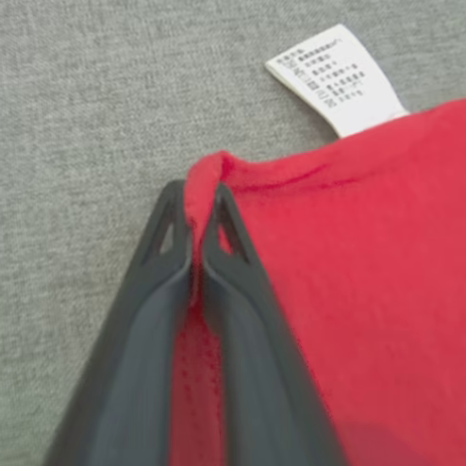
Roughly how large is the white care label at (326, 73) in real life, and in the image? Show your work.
True span ≈ 2.9 cm
Opposite edges: (303, 41), (366, 128)
Span in the image = √((366 − 303)² + (128 − 41)²) = 107 px
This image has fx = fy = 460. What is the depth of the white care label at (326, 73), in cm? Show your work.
Distance from the camera = focal length × true span / span in the image = 460 × 2.9 / 107 = 12.5 cm
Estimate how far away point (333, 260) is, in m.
0.107
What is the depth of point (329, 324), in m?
0.101
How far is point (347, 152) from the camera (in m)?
0.115
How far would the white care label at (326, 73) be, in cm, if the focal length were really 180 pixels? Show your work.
Distance from the camera = focal length × true span / span in the image = 180 × 2.9 / 107 = 4.9 cm
